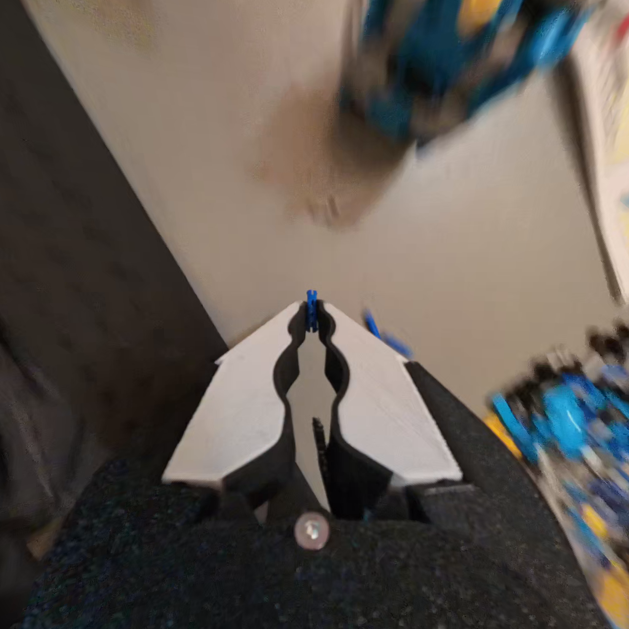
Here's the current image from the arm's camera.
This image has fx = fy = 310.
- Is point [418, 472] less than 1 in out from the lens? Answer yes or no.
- no
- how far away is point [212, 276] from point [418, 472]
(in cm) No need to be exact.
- 17 cm
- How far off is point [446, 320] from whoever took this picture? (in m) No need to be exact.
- 0.22 m
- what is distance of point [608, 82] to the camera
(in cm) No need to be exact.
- 18 cm
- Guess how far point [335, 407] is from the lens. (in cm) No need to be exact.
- 8 cm
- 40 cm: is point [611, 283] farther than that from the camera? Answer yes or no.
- no
